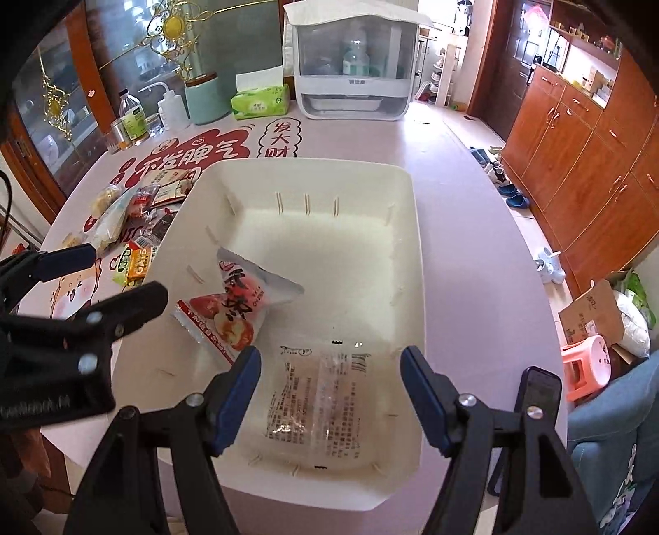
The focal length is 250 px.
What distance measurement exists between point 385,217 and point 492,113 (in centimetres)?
307.0

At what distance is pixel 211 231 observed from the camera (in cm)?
28.4

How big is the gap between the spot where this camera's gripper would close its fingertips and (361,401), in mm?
80

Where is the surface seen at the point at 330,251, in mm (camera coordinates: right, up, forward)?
(1, 38, 299)

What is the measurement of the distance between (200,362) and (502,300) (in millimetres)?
367

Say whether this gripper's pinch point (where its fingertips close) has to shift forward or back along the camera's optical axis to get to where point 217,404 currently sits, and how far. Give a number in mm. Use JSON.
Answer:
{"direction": "back", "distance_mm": 58}

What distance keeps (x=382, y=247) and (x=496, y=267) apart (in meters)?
0.168

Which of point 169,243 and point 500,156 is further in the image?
point 500,156

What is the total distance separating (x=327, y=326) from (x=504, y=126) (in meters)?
3.023

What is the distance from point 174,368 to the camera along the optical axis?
0.223 m

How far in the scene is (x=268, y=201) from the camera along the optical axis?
313 mm

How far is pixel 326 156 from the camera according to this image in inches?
15.81

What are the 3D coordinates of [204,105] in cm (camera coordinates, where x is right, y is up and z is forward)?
(-32.0, 45.0, 46.1)

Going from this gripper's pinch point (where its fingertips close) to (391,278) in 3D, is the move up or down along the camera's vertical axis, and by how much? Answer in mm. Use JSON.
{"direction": "up", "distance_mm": 42}

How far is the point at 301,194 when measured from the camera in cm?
30.0

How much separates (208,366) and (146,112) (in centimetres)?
77.4

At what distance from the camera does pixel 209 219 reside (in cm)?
27.7

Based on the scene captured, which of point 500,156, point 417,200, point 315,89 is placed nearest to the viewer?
point 417,200

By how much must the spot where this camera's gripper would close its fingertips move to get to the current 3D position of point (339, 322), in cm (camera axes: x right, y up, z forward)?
(0.8, -0.4, 12.9)

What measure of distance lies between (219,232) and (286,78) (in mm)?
486

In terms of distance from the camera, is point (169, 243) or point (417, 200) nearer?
point (169, 243)

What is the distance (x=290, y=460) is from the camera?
0.179 metres

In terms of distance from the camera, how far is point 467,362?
0.235m

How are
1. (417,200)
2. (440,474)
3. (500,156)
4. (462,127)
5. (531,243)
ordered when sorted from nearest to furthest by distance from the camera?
(440,474) < (417,200) < (531,243) < (500,156) < (462,127)

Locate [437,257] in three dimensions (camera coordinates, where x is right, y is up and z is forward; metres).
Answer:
(0.136, 0.032, 0.299)

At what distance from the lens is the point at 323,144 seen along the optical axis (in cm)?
42.4

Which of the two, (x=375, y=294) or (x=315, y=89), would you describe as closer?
(x=375, y=294)
